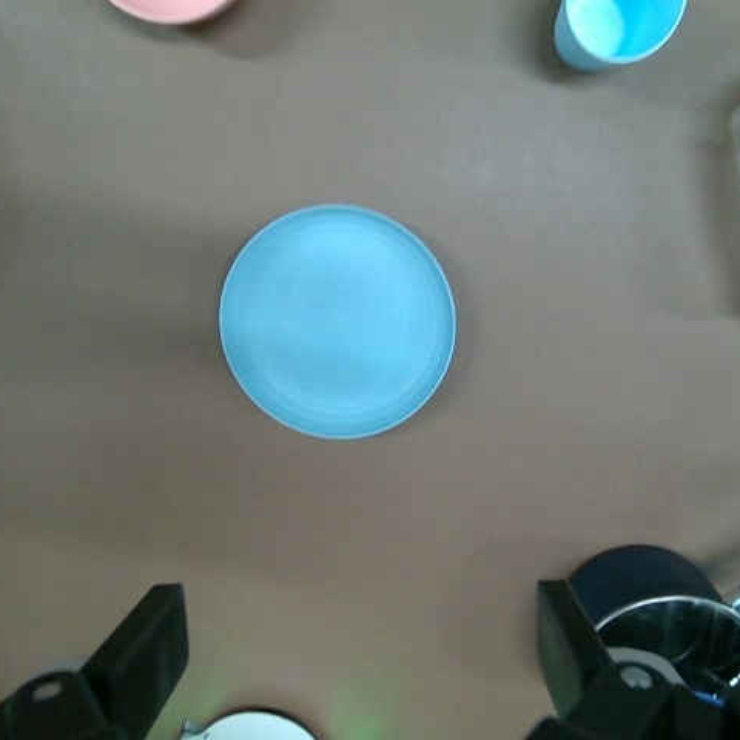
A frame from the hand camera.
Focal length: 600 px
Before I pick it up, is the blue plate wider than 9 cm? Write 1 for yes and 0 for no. 1
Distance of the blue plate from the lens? 52.1 cm
